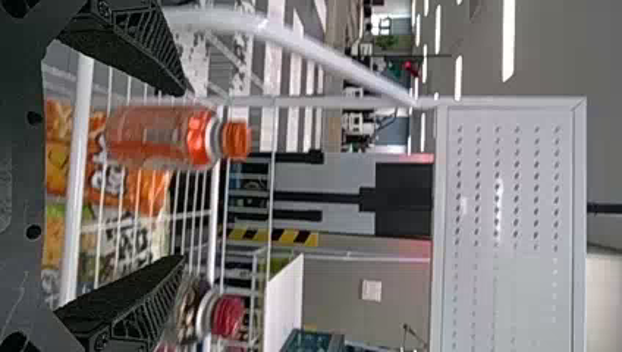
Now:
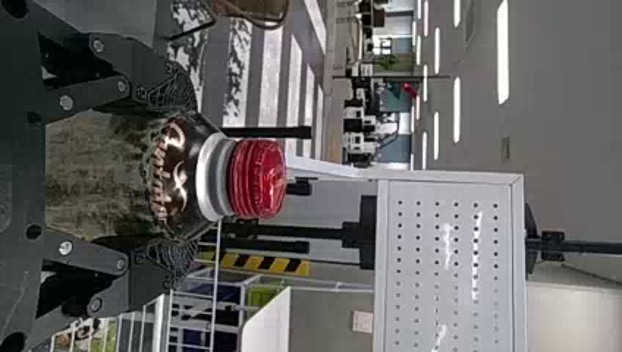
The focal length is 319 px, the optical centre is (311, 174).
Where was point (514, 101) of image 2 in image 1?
[519, 77]
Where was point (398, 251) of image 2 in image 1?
[457, 179]
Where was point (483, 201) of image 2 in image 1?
[545, 125]
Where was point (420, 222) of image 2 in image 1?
[480, 147]
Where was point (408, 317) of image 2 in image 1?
[468, 240]
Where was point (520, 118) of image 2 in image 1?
[524, 94]
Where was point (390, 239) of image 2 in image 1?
[450, 167]
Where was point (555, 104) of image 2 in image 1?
[561, 79]
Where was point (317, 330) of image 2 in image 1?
[327, 299]
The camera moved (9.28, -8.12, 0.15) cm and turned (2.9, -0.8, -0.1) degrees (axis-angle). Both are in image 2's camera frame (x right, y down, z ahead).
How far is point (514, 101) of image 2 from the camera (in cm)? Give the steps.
Same point in image 1: (519, 77)
Lens distortion: small
With the camera's turn undone = (519, 77) rotated by (-2.9, 0.8, 0.1) degrees = (523, 94)
Disparity in x = 523 - 514 = 9 px, too small to triangulate
Depth by eye ≈ 357.5 cm
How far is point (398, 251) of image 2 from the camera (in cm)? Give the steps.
Same point in image 1: (457, 179)
Lens distortion: small
With the camera's turn undone = (457, 179) rotated by (-2.9, 0.8, 0.1) degrees = (463, 196)
Disparity in x = 463 - 398 = 65 px
Pixels from centre = 463 - 311 = 152 px
Depth = (focal length * move right - pixels from centre * move ahead) / disparity = (319 * 9.28 - 152 * 0.15) / 65 = (2960.32 - 22.8) / 65 = 2937.52 / 65 = 45.2 cm
